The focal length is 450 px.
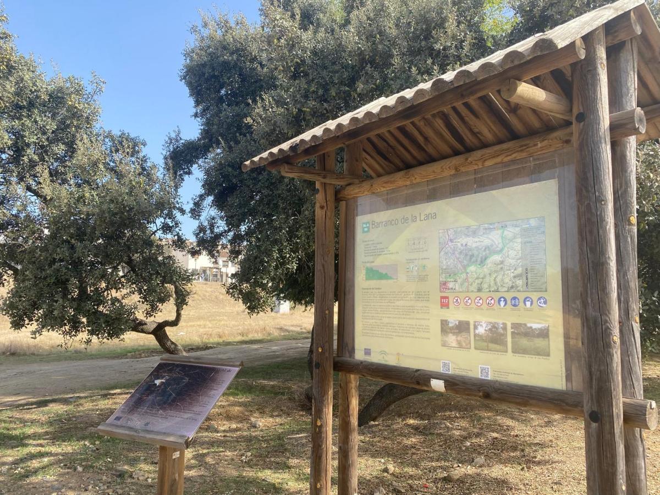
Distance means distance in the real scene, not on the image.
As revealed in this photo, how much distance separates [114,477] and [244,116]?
805cm

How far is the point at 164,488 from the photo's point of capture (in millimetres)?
3676

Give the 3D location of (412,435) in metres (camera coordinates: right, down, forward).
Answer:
(1.32, 2.99, 7.09)

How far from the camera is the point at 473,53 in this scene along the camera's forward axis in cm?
708

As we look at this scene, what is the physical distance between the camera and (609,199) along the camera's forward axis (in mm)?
2494

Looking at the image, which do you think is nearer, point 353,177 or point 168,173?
point 353,177

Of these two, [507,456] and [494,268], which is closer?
[494,268]

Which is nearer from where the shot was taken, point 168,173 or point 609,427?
point 609,427

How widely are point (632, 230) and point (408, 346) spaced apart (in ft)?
5.78

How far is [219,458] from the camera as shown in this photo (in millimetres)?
6141

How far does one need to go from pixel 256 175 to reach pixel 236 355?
1015 centimetres

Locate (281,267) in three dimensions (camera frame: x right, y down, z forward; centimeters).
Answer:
(-96, 39, 891)

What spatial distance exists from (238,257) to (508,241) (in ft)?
26.6

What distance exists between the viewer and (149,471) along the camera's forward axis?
556 cm

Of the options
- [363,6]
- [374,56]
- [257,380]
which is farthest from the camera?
[257,380]

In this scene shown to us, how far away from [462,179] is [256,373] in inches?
409

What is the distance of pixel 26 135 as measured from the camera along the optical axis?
1040 cm

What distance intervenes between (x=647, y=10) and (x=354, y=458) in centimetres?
416

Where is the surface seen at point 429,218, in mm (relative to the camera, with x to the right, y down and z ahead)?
(804, -237, 3590)

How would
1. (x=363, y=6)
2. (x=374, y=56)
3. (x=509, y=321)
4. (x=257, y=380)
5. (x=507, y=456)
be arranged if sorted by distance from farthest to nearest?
(x=257, y=380)
(x=363, y=6)
(x=374, y=56)
(x=507, y=456)
(x=509, y=321)

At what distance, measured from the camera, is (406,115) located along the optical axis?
3.30m

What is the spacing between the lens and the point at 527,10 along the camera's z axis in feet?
22.5

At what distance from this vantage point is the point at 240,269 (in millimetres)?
8945
